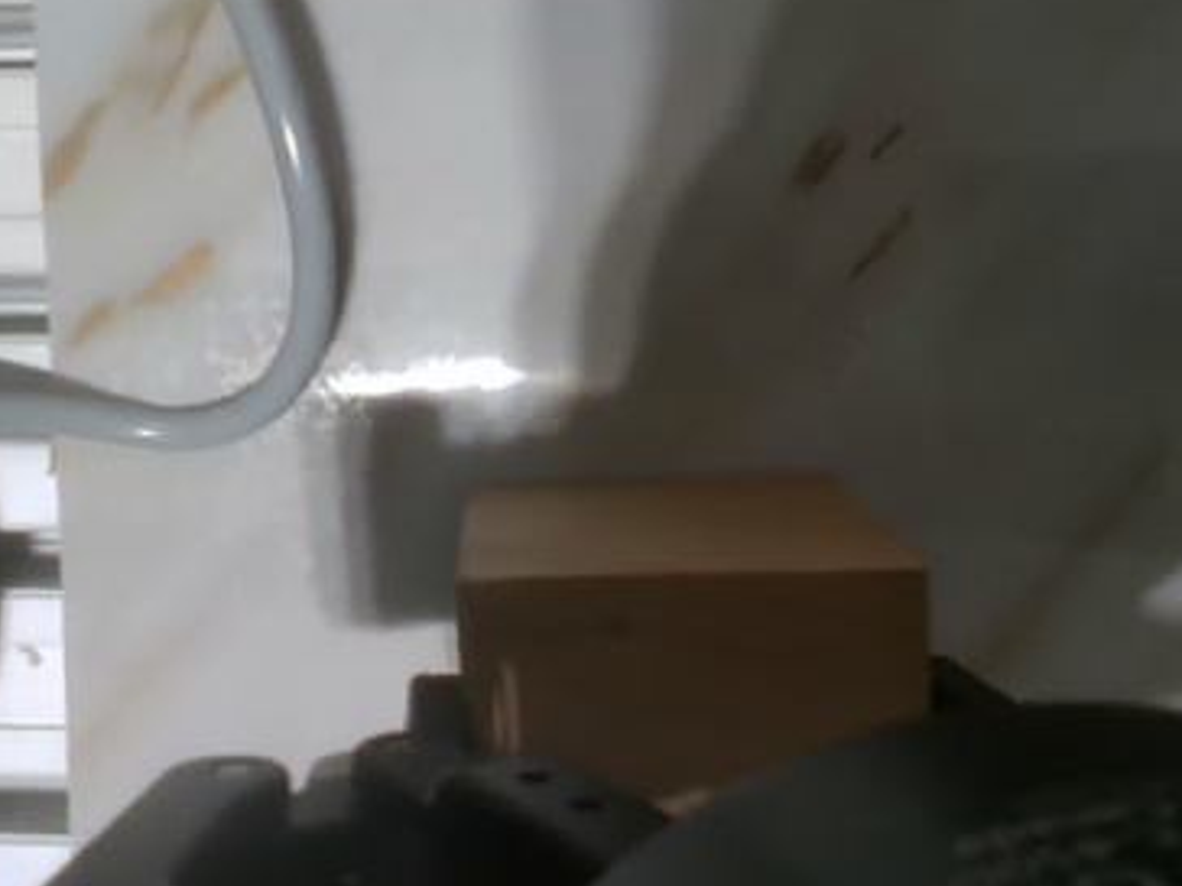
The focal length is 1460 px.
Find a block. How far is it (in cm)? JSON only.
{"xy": [696, 615], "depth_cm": 16.0}
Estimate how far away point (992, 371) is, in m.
0.24
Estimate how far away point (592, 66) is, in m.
0.24
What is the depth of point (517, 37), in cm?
23.9
